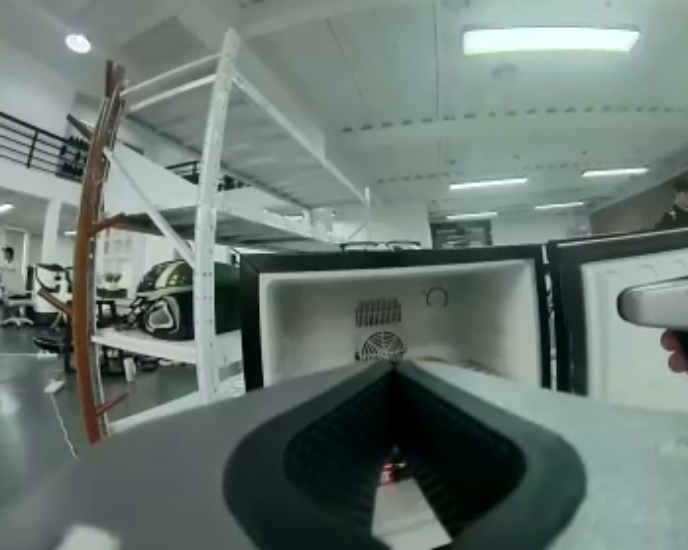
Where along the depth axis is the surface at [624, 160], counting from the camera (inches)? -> 124.2 in
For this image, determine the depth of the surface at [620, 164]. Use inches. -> 126.4 in
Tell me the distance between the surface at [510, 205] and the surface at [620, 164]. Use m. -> 1.990 m
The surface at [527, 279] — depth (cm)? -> 38.3 cm
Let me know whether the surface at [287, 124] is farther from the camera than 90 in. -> no
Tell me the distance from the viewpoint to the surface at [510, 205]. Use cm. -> 412.4 cm
